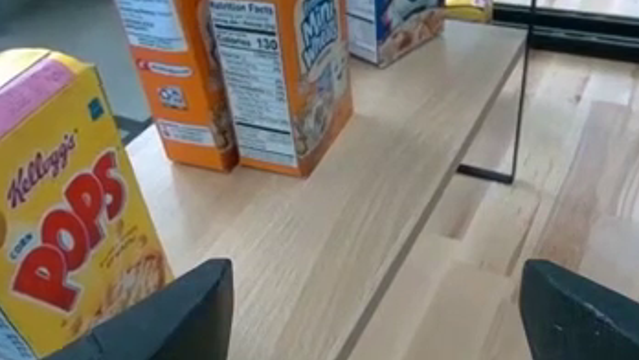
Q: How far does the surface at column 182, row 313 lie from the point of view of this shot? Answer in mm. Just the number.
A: 81
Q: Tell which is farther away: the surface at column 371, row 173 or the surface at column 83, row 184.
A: surface at column 371, row 173
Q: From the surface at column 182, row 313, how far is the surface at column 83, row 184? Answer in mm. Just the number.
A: 147
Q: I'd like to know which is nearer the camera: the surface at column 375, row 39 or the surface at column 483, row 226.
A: surface at column 375, row 39
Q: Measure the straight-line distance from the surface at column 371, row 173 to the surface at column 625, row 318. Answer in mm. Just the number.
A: 254
